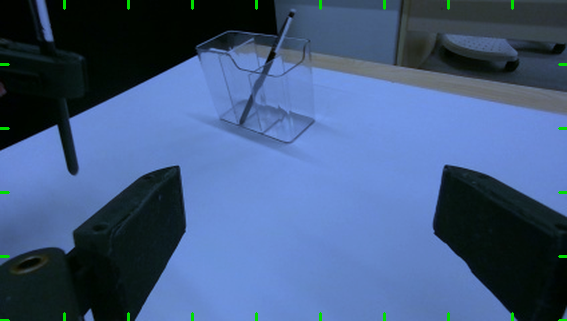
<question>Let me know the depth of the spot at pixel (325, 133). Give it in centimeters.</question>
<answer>34.8 cm</answer>
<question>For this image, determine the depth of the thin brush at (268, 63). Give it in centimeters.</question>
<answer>33.3 cm</answer>
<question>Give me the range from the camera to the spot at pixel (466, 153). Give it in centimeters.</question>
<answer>29.1 cm</answer>
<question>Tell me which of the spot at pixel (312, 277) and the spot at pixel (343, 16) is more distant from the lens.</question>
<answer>the spot at pixel (343, 16)</answer>
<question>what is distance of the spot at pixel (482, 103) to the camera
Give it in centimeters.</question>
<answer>35.0 cm</answer>
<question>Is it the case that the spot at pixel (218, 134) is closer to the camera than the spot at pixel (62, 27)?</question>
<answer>yes</answer>
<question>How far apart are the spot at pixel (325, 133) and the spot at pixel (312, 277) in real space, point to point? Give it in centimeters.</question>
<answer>18.0 cm</answer>
